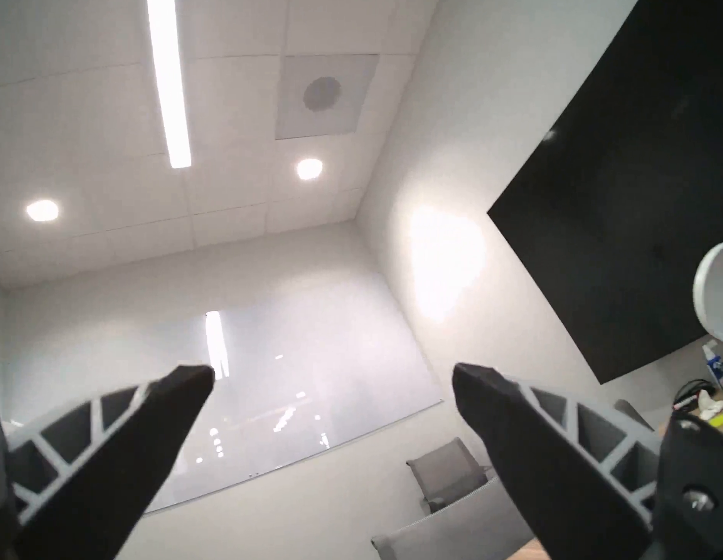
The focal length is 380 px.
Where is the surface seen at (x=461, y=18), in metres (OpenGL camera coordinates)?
(0.556, 1.407, -1.882)

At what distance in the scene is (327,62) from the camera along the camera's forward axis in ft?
6.80

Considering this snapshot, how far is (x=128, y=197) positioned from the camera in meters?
2.27

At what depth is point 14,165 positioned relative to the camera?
168.4cm

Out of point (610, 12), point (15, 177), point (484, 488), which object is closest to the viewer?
point (484, 488)

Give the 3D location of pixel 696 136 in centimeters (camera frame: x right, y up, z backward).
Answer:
(103.6, 43.3, -99.4)

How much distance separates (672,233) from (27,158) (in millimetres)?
2963

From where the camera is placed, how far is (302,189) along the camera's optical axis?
2955 mm

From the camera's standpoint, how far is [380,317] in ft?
10.38

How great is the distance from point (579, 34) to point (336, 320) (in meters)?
2.40

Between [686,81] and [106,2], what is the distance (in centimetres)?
219.9

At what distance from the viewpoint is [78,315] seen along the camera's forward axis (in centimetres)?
249.8

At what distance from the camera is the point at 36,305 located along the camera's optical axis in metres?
2.42

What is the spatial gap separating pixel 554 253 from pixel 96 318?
2.96 metres

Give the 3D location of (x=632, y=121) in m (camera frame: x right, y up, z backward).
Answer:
(0.930, 0.533, -1.177)

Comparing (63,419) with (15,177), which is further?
(15,177)

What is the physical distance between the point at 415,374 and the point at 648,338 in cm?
185.7

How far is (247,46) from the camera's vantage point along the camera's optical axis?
1.79 meters

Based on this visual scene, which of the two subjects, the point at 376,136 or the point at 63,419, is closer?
the point at 63,419

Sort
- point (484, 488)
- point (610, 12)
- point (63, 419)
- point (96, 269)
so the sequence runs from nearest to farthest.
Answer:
point (63, 419)
point (484, 488)
point (610, 12)
point (96, 269)

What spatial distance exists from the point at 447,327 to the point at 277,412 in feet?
4.38

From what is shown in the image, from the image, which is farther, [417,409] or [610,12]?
[417,409]

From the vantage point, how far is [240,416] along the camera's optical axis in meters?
2.49
